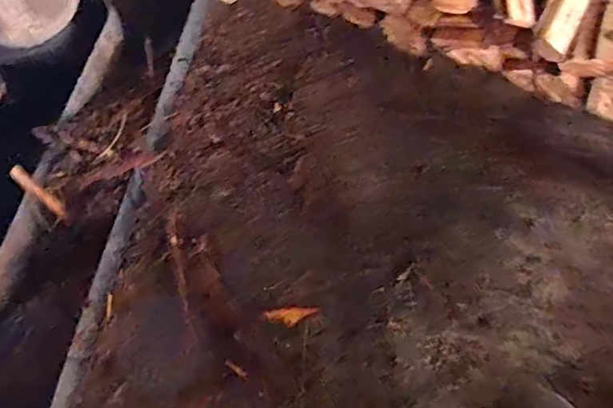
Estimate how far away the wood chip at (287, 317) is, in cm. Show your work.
Edges: (263, 317), (319, 311)
True size ≈ 14.8 cm
Size in the image = √((319 - 263)² + (317 - 311)²) = 56 px
Focal length ≈ 520 px
Depth = focal length × true size / size in the image = 520 × 14.8 / 56 = 137.4 cm
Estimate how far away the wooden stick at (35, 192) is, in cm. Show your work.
Edges: (11, 168), (67, 217)
True size ≈ 19.1 cm
Size in the image = √((67 - 11)² + (217 - 168)²) = 74 px
Depth = focal length × true size / size in the image = 520 × 19.1 / 74 = 134.2 cm
